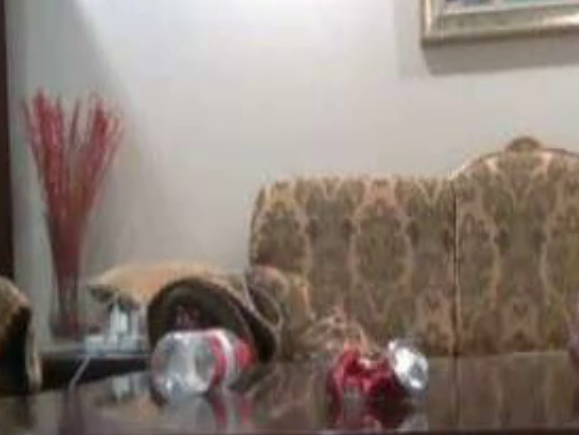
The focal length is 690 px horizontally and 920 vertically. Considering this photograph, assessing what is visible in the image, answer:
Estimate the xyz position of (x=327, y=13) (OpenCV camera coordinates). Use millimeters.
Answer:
(170, -633, 2974)

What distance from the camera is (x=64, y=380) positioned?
2132mm

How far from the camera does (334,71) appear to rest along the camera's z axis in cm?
294.9

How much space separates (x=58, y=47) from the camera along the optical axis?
127.88 inches

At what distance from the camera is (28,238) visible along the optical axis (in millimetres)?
3224

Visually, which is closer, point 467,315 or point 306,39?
point 467,315

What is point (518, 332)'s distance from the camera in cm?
232.1

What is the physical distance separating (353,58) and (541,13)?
0.770 m

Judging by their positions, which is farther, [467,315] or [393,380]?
[467,315]

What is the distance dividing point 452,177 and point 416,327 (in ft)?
1.596

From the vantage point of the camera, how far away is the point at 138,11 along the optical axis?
10.400 ft

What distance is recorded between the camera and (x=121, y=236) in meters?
3.117

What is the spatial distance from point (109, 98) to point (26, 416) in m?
2.462

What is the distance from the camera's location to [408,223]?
2524 mm

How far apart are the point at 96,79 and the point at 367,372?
103.54 inches

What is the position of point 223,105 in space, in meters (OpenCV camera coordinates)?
(-0.271, -0.354, 3.050)

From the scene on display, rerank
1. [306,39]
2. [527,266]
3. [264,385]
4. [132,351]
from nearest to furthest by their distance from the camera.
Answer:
[264,385], [132,351], [527,266], [306,39]

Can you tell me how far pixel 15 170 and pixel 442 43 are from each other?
1936mm

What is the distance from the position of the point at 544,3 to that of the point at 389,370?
90.50 inches

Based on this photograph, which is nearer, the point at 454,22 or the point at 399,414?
the point at 399,414

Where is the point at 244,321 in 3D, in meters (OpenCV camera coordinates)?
(-0.123, 0.224, 1.978)

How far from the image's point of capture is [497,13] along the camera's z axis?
9.189ft

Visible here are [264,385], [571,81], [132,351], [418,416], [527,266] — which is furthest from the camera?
[571,81]
